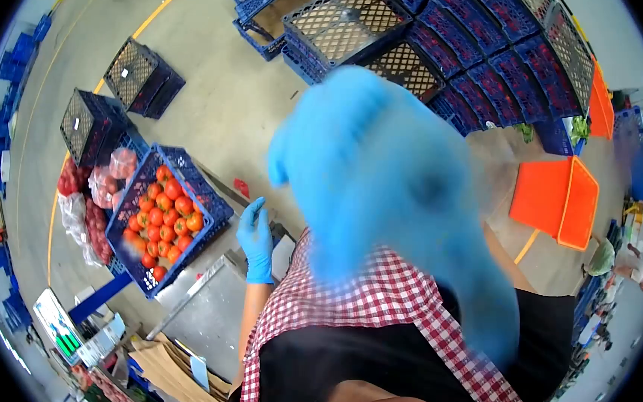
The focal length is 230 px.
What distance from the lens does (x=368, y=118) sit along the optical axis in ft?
3.41

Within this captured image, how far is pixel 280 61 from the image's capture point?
1204mm

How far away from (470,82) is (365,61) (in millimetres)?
532

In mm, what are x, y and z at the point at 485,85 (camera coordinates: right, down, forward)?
(748, -514, 754)

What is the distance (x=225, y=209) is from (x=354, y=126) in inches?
28.03

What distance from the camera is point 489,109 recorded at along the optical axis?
0.87 meters

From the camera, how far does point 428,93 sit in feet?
3.19

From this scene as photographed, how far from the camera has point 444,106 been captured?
113.3cm

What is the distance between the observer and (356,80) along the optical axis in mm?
985

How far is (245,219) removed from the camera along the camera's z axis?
0.43 m

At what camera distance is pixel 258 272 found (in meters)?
0.40

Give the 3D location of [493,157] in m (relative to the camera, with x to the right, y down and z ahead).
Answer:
(1.207, -0.291, 1.276)

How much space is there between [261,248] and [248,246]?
0.102 ft

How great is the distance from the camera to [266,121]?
134.3 centimetres

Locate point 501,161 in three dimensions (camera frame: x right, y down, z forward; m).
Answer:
(1.295, -0.268, 1.272)
